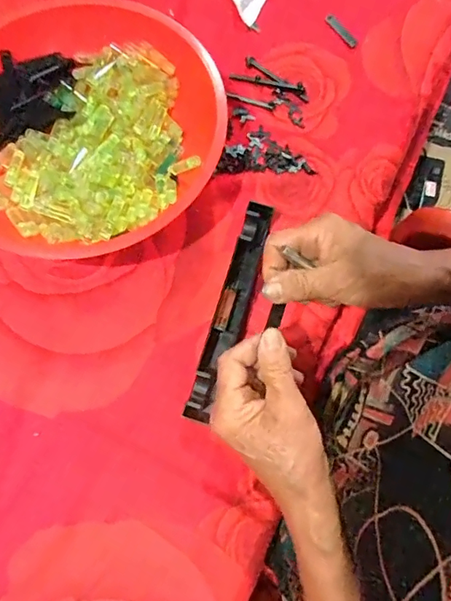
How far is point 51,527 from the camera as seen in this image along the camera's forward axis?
371mm

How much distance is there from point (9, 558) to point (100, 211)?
0.28m

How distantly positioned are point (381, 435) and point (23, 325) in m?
0.30

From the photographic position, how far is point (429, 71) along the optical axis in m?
0.48

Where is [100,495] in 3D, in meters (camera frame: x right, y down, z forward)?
(-0.099, 0.153, 0.376)

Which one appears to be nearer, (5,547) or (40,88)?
(5,547)

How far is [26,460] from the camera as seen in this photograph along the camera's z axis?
0.38 meters

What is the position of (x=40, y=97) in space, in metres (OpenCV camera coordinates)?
(-0.178, -0.196, 0.430)

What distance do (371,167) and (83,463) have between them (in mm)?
375

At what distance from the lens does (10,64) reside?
419 mm

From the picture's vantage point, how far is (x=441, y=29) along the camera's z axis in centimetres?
49.1

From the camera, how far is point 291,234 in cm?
32.6

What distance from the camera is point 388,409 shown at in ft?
1.09

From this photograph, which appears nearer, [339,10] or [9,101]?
[9,101]

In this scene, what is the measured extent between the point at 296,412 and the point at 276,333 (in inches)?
2.05

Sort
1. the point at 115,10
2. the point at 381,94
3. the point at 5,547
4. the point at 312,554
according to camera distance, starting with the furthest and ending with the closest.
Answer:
1. the point at 381,94
2. the point at 115,10
3. the point at 5,547
4. the point at 312,554

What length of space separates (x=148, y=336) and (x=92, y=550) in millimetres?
168

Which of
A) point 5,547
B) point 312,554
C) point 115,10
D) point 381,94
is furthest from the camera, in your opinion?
point 381,94

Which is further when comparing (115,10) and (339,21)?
(339,21)

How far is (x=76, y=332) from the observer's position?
402mm

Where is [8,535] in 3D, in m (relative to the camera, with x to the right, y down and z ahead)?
(-0.168, 0.181, 0.368)

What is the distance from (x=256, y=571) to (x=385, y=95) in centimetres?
45.1

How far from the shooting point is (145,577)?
14.29 inches
